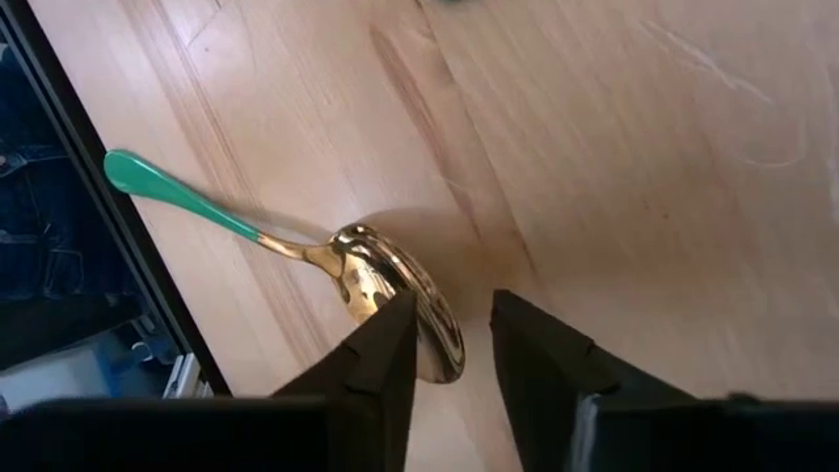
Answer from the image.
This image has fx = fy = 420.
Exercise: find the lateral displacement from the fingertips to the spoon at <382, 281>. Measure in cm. left: 2.1
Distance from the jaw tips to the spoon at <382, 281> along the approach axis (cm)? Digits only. 1.6
